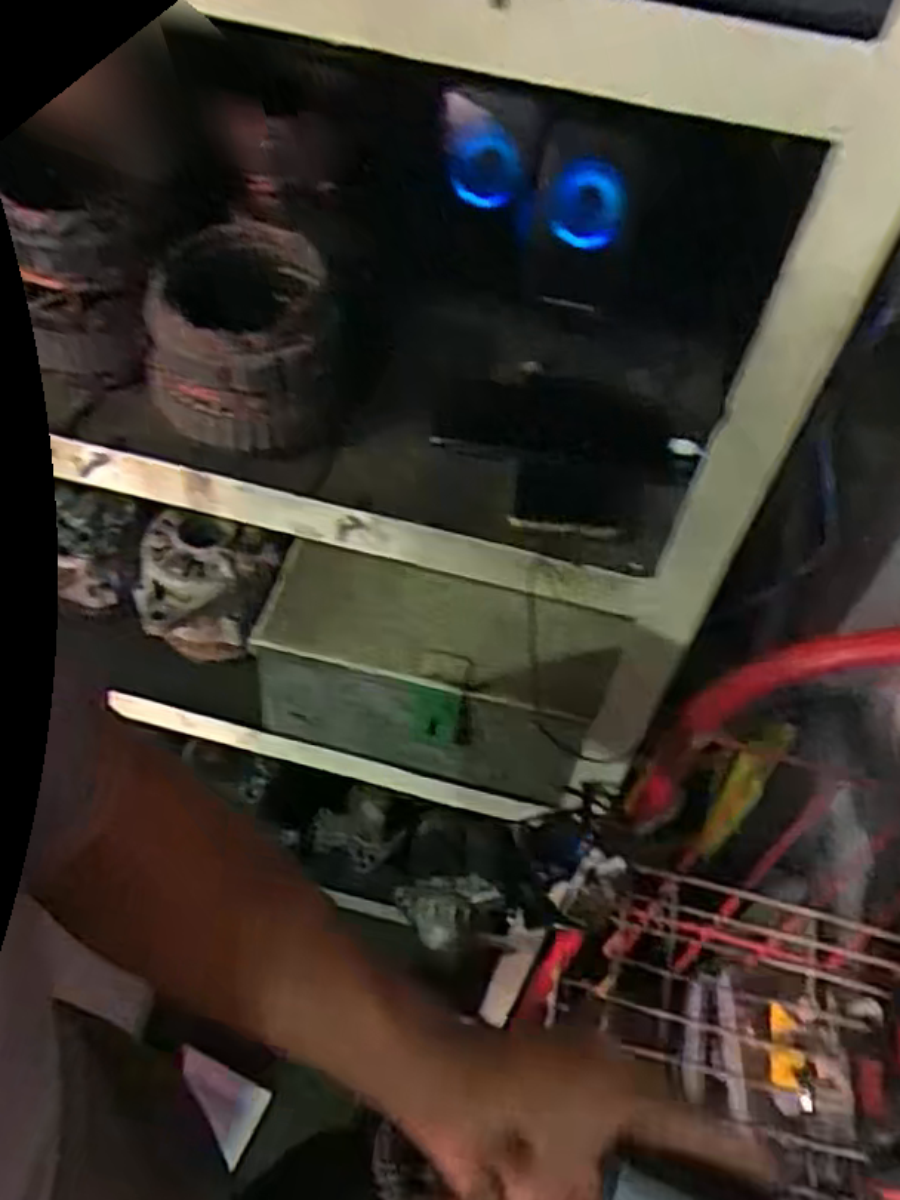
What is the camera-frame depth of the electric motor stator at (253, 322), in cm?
63.4
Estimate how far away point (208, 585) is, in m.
0.822
